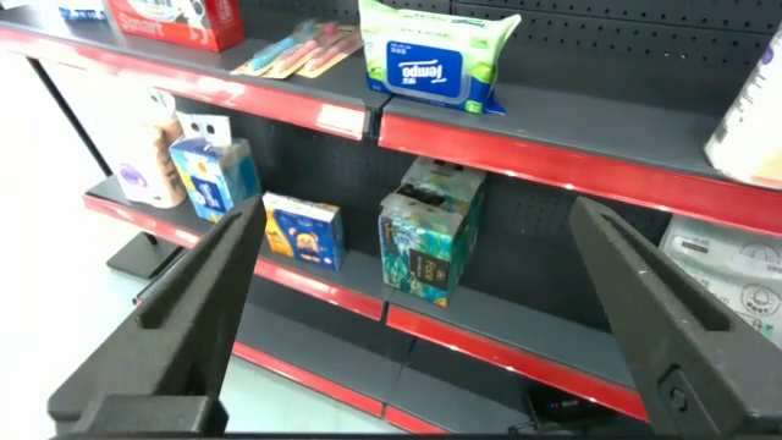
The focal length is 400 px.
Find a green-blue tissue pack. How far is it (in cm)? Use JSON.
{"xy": [430, 50], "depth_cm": 43.6}
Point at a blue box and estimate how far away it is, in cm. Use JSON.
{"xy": [306, 238], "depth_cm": 73.3}
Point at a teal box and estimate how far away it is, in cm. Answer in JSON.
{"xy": [430, 215], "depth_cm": 62.5}
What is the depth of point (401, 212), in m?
0.626
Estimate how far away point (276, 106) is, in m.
0.519
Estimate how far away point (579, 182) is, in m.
0.414
